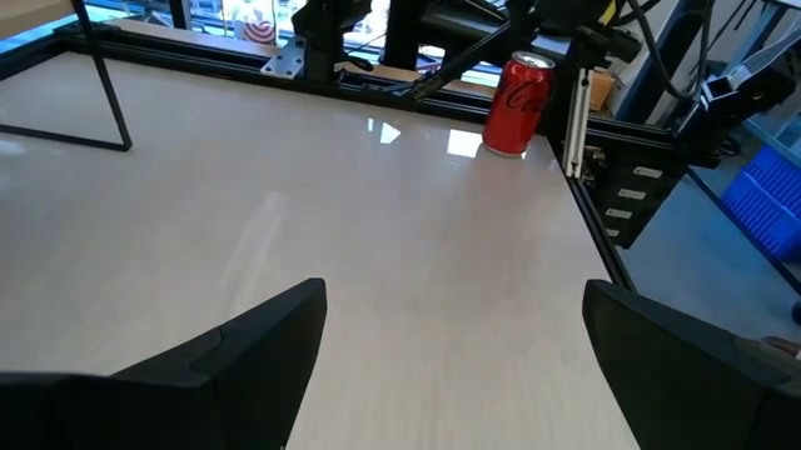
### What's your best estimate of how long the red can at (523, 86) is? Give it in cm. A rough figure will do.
13 cm.

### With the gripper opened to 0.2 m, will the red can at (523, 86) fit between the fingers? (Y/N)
Y.

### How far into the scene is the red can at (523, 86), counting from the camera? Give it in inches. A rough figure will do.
20 in.

